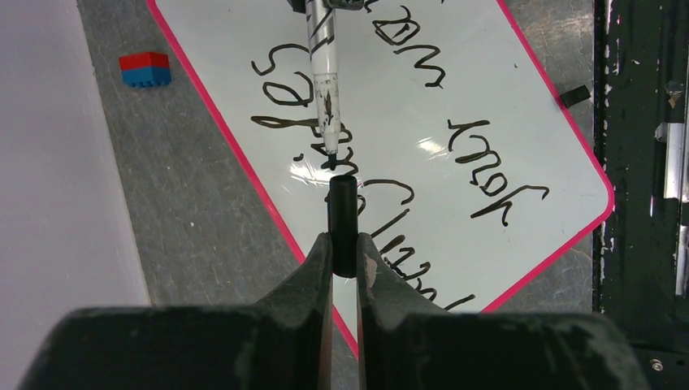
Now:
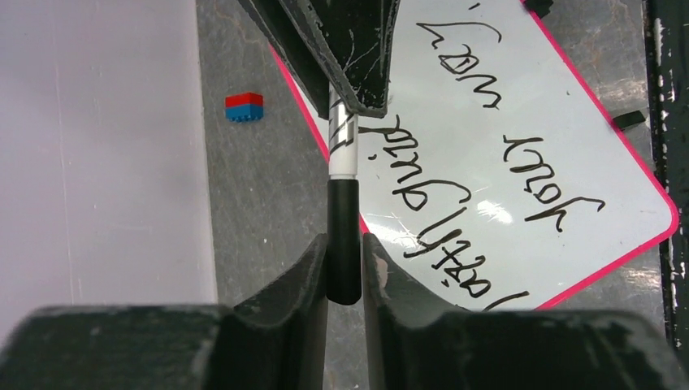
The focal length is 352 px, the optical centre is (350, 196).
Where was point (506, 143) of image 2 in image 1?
[451, 129]
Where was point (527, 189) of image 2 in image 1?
[473, 182]
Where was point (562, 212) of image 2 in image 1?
[508, 204]
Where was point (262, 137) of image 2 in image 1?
[174, 106]
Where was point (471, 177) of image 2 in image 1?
[414, 173]
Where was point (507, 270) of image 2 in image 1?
[453, 274]
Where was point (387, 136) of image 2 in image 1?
[315, 129]
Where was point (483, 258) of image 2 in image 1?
[427, 265]
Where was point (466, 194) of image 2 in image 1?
[409, 194]
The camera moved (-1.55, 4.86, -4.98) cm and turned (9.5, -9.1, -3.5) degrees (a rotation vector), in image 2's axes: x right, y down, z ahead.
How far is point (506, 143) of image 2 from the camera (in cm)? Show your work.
Same point in image 1: (451, 129)
Lens distortion: small
Corrected for the turn = (451, 129) rotated by (-9.5, 9.1, 3.5) degrees = (515, 194)
Parallax in y = 194 − 143 = 51 px
Pixels from centre = 194 − 196 = -2 px
Depth = (focal length × move down − pixels from centre × move ahead) ÷ parallax = (352 × 4.86 − (-2) × (-4.98)) ÷ 51 = (1710.72 − 9.96) ÷ 51 = 1700.76 ÷ 51 = 33.3 cm
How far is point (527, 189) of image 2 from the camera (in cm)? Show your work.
Same point in image 1: (473, 182)
Lens distortion: small
Corrected for the turn = (473, 182) rotated by (-9.5, 9.1, 3.5) degrees = (540, 252)
Parallax in y = 252 − 189 = 63 px
Pixels from centre = 252 − 196 = 56 px
Depth = (focal length × move down − pixels from centre × move ahead) ÷ parallax = (352 × 4.86 − 56 × (-4.98)) ÷ 63 = (1710.72 − (-278.88)) ÷ 63 = 1989.6 ÷ 63 = 31.6 cm
